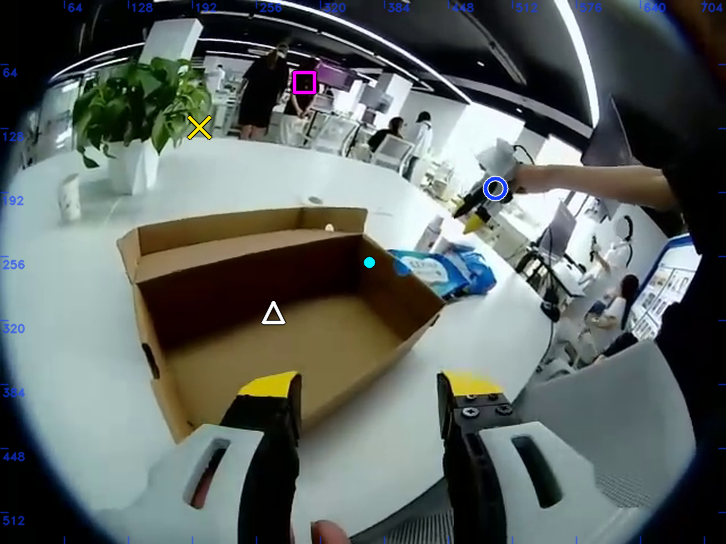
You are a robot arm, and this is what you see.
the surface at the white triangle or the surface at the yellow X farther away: The surface at the yellow X.
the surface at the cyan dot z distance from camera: 33.5 centimeters.
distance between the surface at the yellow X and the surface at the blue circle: 66.1 centimeters.
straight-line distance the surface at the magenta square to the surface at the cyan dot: 288.2 centimeters.
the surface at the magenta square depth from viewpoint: 206.6 centimeters.
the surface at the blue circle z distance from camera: 41.7 centimeters.
